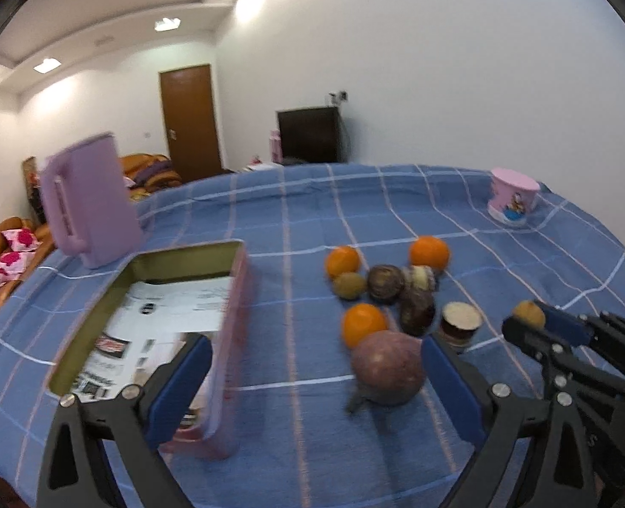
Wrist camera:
Input: What depth does the camera see the open pink tin box at (161, 312) at?
Output: 23.5 centimeters
Input: Has the table at (281, 227) got more than 50 centimeters of space between it and the camera? True or false?
Output: false
Input: In this picture, how far from the camera is the surface at (462, 155)?
Output: 103.4 centimeters
Input: Can you tell how far the pink cartoon cup at (513, 197) is from the camera?
Output: 34.2 centimeters
